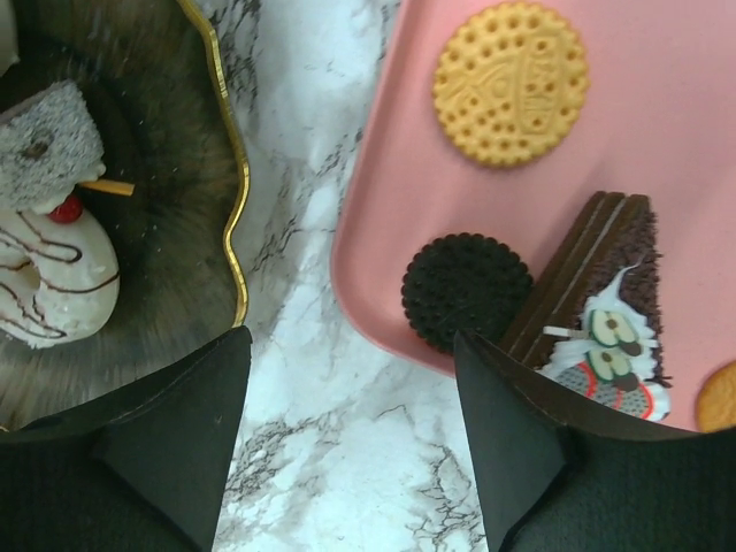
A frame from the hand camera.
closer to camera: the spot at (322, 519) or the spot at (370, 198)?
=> the spot at (370, 198)
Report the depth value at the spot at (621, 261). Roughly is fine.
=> 127 mm
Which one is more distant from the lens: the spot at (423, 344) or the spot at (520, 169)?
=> the spot at (423, 344)
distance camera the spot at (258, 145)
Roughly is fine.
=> 181 mm
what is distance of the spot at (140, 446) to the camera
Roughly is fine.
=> 79 mm
